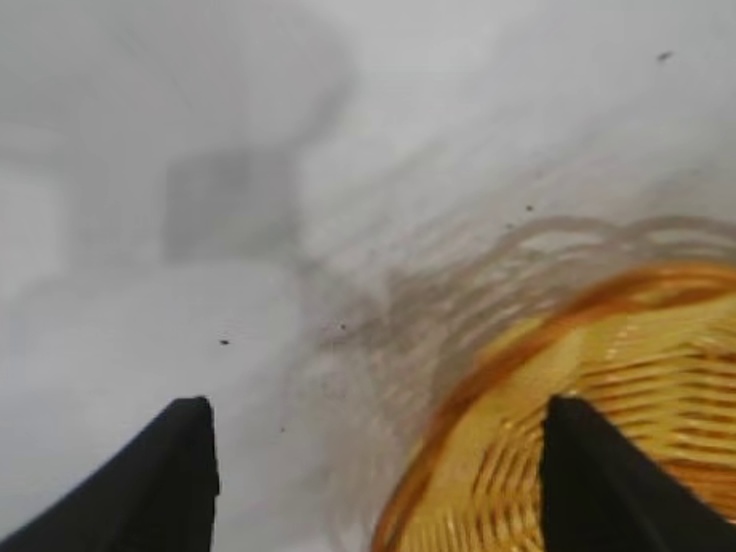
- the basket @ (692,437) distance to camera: 18.5 centimetres
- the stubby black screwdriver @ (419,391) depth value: no stubby black screwdriver in this image
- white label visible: no
